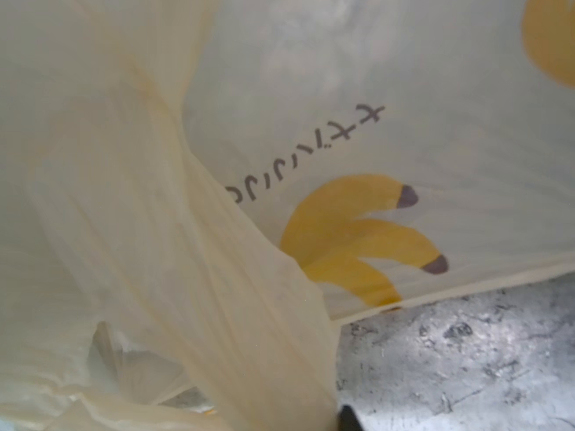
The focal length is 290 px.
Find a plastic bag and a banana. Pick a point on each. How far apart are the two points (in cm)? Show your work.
Plastic bag: at (453, 140), depth ≈ 10.6 cm
Banana: at (330, 235), depth ≈ 11.7 cm
Gap across the image ≈ 5.3 cm
Depth gap = 11.7 - 10.6 = 1.1 cm
Distance = sqrt(gap across the image^2 + depth gap^2) = sqrt(5.3^2 + 1.1^2) = 5.4 cm
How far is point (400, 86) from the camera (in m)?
0.10
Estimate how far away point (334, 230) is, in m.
0.12
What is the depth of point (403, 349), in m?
0.12
